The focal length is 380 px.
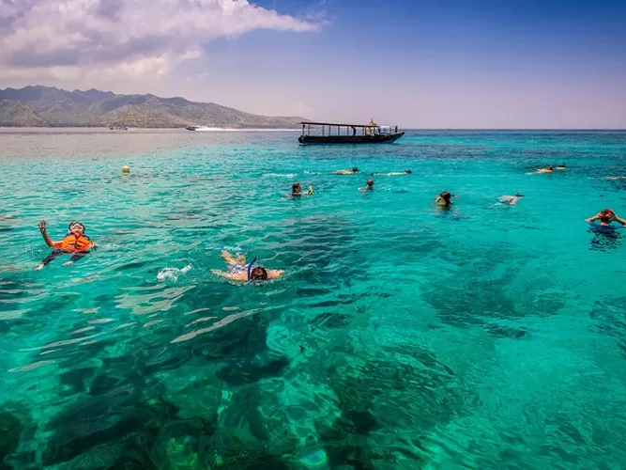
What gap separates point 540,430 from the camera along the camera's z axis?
595cm

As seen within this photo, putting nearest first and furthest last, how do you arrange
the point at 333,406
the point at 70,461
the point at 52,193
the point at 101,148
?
1. the point at 70,461
2. the point at 333,406
3. the point at 52,193
4. the point at 101,148

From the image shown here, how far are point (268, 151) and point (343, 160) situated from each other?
906 inches

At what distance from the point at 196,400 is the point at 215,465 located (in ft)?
4.60

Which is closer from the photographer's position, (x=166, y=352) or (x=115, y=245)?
(x=166, y=352)

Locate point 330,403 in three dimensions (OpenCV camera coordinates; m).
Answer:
(0.30, 2.81, 6.34)

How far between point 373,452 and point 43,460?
14.7 feet

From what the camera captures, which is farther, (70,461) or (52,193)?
(52,193)

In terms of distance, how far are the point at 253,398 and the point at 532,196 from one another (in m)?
26.8

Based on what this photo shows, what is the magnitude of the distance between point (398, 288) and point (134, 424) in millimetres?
7507

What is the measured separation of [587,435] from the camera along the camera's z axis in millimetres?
5840

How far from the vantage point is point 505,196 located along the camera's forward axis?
25.7 meters

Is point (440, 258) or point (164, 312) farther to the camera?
point (440, 258)

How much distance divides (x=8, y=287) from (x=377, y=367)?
1000cm

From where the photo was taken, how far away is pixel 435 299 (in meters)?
10.3

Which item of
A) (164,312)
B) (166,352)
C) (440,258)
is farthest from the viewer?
(440,258)

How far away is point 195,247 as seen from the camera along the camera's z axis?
45.2 feet

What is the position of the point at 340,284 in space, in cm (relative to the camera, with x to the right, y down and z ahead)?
(79, 144, 1110)

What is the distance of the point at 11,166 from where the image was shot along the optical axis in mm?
38987

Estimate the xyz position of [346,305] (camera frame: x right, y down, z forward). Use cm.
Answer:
(87, 181, 985)

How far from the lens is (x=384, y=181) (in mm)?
33089

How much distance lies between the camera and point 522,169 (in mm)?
44204

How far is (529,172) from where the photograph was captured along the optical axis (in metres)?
41.2
